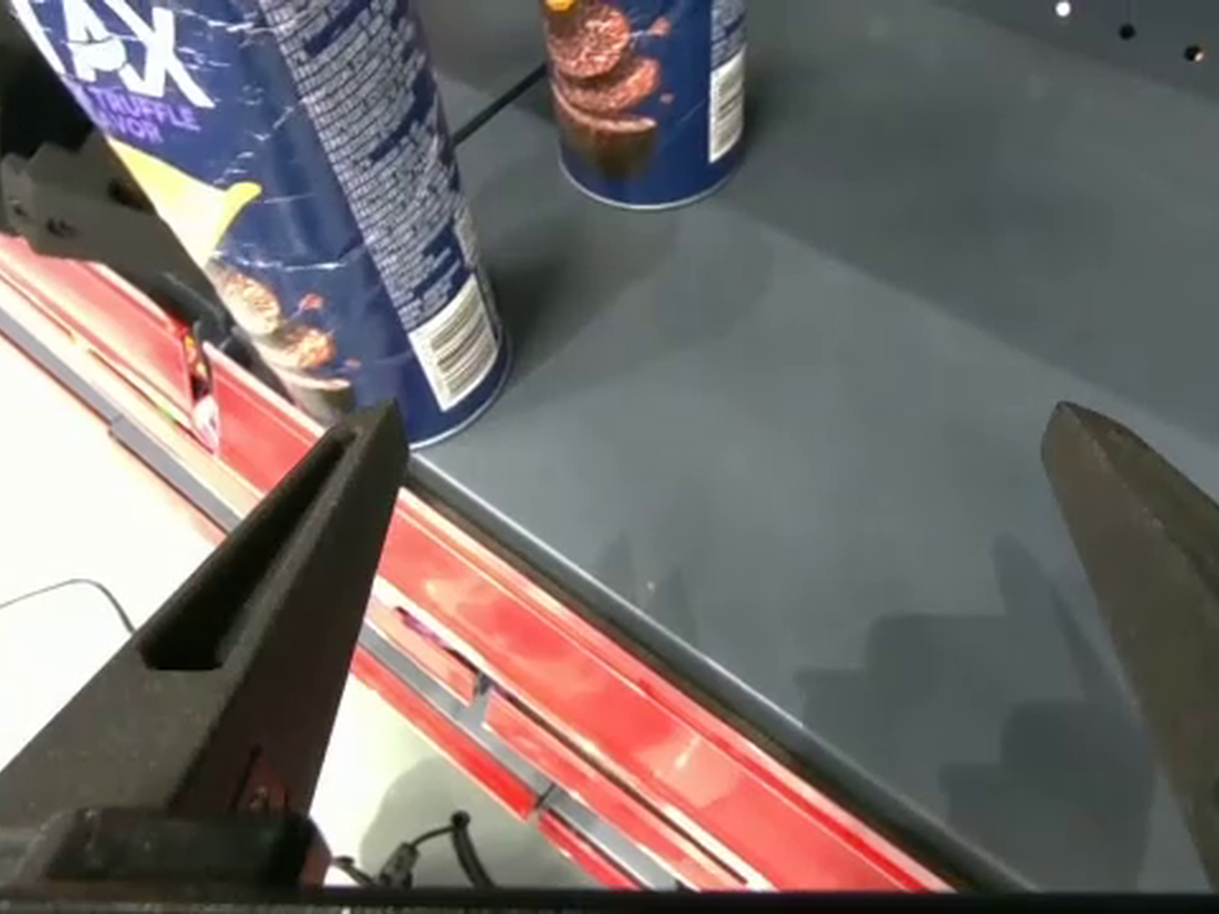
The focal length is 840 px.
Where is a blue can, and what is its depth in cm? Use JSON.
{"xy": [262, 102], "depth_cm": 14.2}
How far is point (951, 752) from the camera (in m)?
0.19
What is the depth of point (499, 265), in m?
0.27
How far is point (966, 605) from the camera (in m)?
0.21
